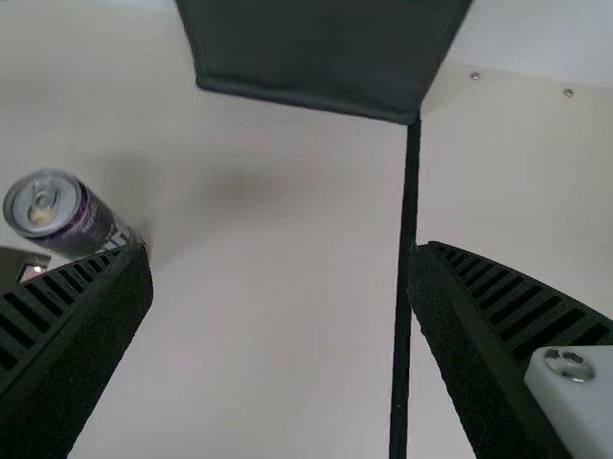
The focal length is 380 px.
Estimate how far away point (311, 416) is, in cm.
36.8
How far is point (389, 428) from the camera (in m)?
0.369
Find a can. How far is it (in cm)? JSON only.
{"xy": [50, 207], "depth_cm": 27.2}
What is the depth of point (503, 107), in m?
0.520
